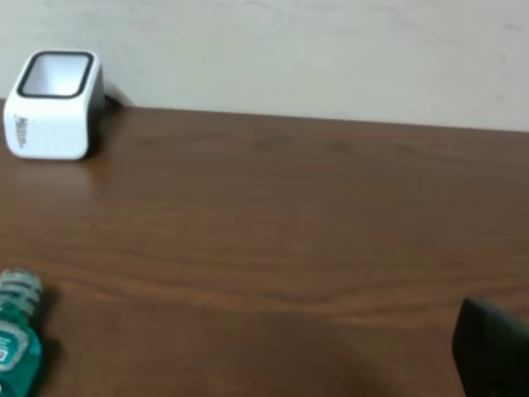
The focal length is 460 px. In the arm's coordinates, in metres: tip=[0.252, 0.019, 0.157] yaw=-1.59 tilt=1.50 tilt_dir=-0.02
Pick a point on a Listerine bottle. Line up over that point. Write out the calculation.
Listerine bottle: at (9, 302)
Going straight down, the gripper lands: below the picture
Offset right in the picture ≈ -0.126 m
Offset up in the picture ≈ 0.142 m
Picture right, in the arm's axes = (cos(yaw), sin(yaw)) = (cos(-1.59), sin(-1.59)) = (-0.019, -1.000)
Picture up, in the arm's axes = (-sin(yaw), cos(yaw)) = (1.000, -0.019)
Move = offset right · picture right + offset up · picture up = -0.126 · (-0.019, -1.000) + 0.142 · (1.000, -0.019) = (0.144, 0.123) m
Target = tip + move = (0.252, 0.019) + (0.144, 0.123) = (0.396, 0.142) m
Length of the move = √(0.144² + 0.123²) = 0.189 m
Lined up before the move (within 0.02 m)? 0.189 ≥ 0.02, so no
